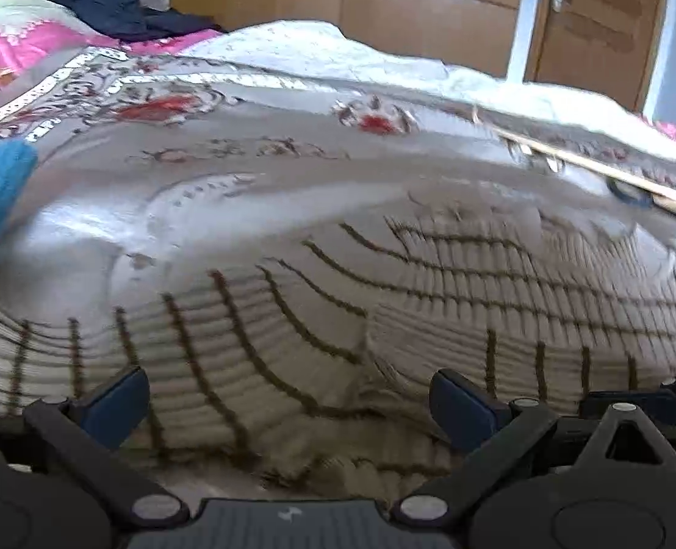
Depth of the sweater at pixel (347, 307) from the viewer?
Maybe 224 mm.
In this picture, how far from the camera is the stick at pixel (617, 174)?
541 mm.
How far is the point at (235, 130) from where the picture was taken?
The point at (235, 130) sits about 449 mm away.
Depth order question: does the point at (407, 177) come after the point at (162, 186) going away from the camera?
Yes.
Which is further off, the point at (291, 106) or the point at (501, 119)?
The point at (501, 119) is further.
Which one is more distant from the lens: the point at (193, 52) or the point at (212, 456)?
Probably the point at (193, 52).
